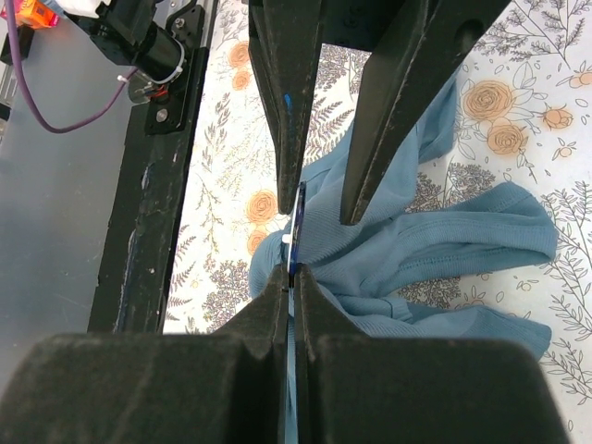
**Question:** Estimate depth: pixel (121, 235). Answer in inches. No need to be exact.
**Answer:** Around 19 inches.

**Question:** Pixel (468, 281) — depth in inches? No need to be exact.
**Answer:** Around 11 inches.

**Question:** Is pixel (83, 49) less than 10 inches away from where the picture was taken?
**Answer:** No.

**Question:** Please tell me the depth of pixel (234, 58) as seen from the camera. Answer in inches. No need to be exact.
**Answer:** Around 19 inches.

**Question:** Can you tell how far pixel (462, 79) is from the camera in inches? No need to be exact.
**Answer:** Around 13 inches.

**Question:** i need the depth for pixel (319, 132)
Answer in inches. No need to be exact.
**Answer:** Around 15 inches.

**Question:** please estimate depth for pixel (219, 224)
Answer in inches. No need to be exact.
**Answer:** Around 16 inches.

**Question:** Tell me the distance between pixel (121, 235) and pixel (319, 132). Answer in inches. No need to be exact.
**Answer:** Around 12 inches.

